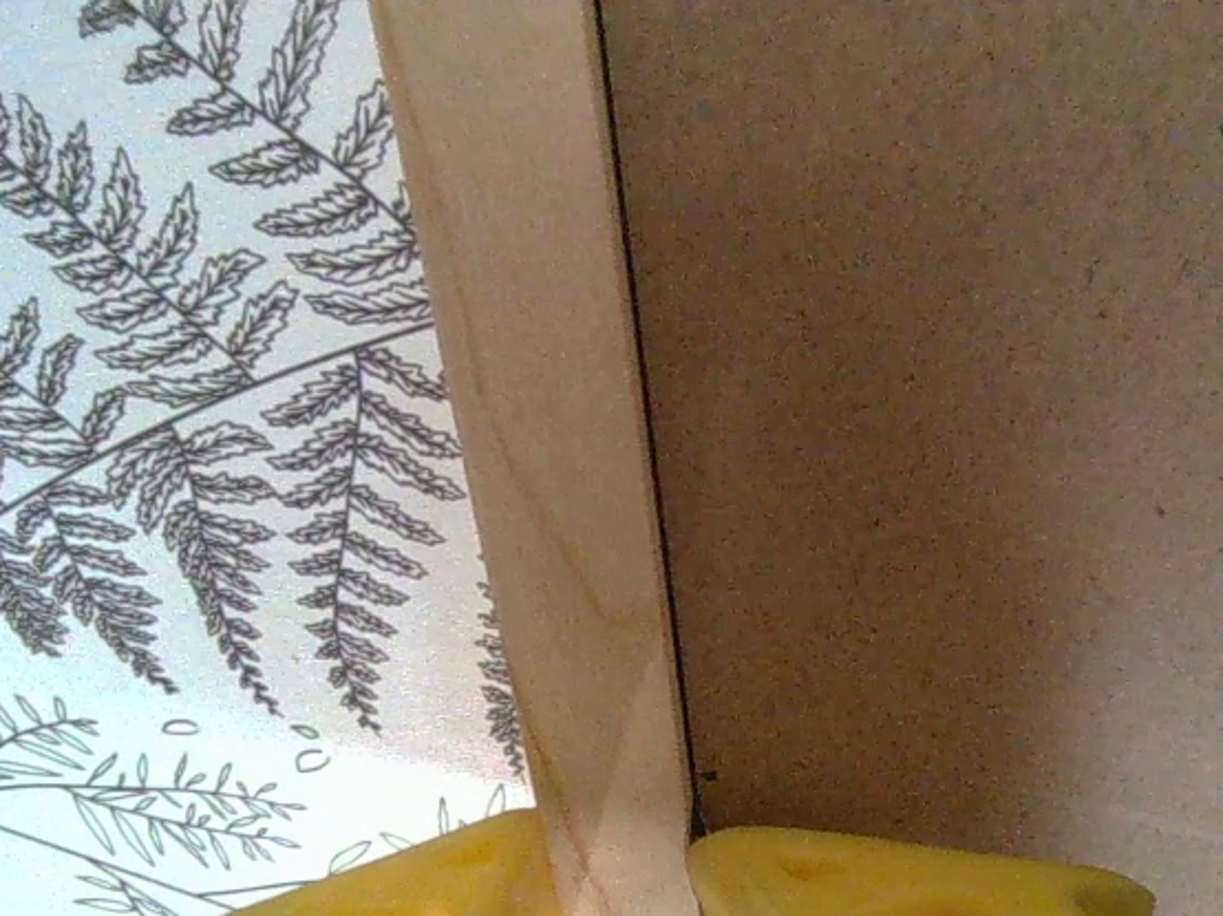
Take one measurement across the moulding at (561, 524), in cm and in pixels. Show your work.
Actual span ≈ 1.6 cm
Opposite edges: (482, 535), (657, 513)
Span in the image = √((657 − 482)² + (535 − 513)²) = 176 px
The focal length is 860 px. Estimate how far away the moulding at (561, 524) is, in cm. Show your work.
Distance = focal length × actual span / span in the image = 860 × 1.6 / 176 = 7.8 cm
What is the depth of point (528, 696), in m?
0.085
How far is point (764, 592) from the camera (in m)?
0.088
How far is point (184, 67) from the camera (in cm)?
7.5
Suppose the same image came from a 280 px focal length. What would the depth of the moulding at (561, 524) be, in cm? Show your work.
Distance = focal length × actual span / span in the image = 280 × 1.6 / 176 = 2.5 cm
